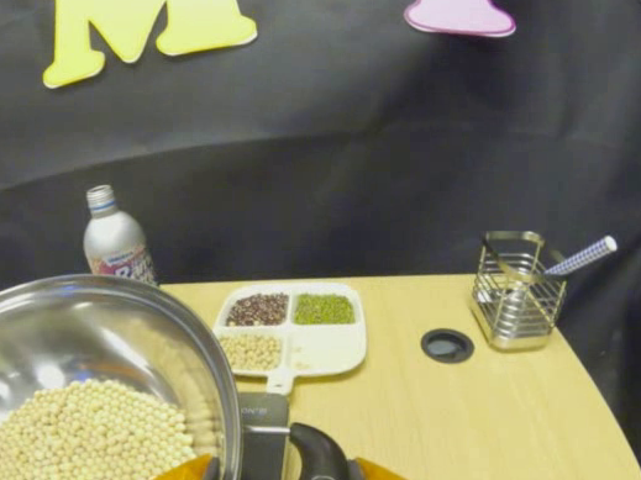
(1) Find the depth of the pot near 37,349. In inches, please.
Solution: 8.5
(2) Straight-line distance, point 583,475 to the pot near 37,349 (inches)?
Solution: 16.9
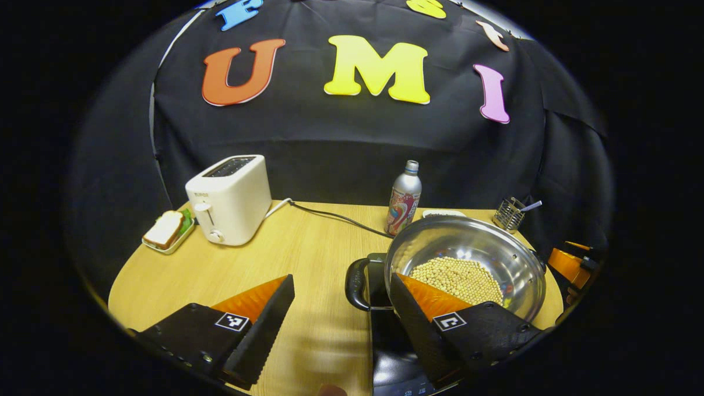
(3) Find the depth of point 505,216. In inches, please.
Solution: 15.7
(4) Straight-line distance, point 455,312 to the white toaster near 229,197 (inches)?
Solution: 13.7
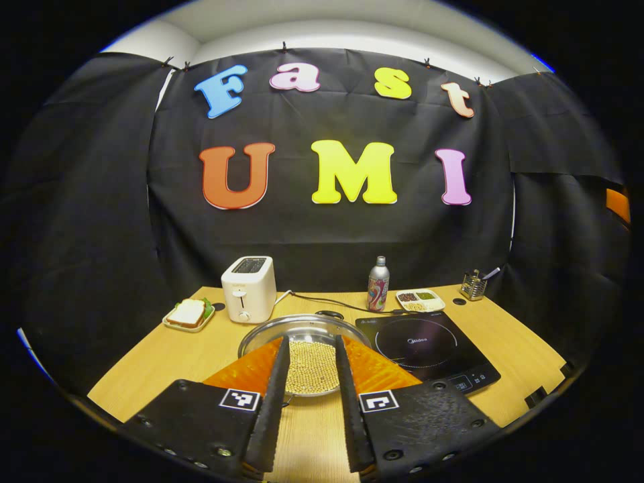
(5) Find the depth of the patterned bottle near 378,284. In inches, please.
Solution: 22.8
(6) Straight-line distance, the white toaster near 249,288 to the utensil holder near 473,285 (inches)?
Solution: 27.3
